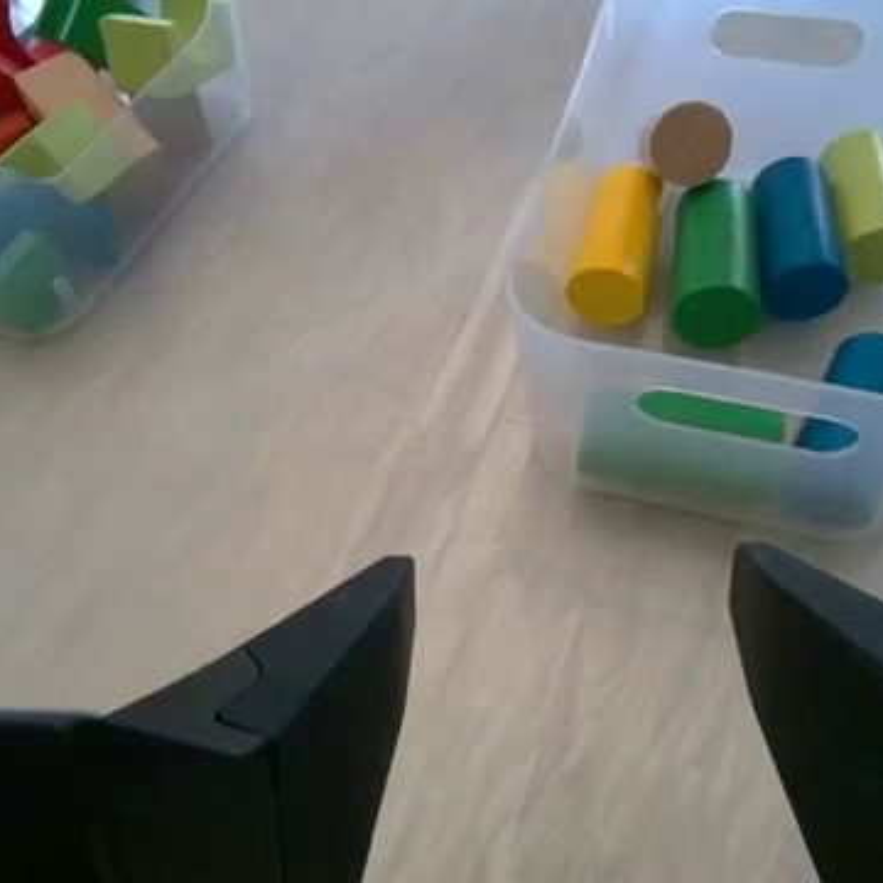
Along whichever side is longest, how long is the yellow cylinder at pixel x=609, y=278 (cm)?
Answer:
About 6 centimetres, I think.
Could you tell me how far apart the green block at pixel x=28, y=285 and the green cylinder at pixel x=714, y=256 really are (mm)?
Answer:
About 257 millimetres, straight-line.
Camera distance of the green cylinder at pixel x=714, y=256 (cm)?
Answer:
Depth: 28 centimetres.
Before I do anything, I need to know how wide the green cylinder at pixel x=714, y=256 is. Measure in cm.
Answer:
Just about 3 centimetres.
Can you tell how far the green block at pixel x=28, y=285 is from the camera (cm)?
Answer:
About 30 centimetres from the camera.
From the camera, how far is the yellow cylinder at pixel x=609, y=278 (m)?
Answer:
Estimated at 0.28 metres.
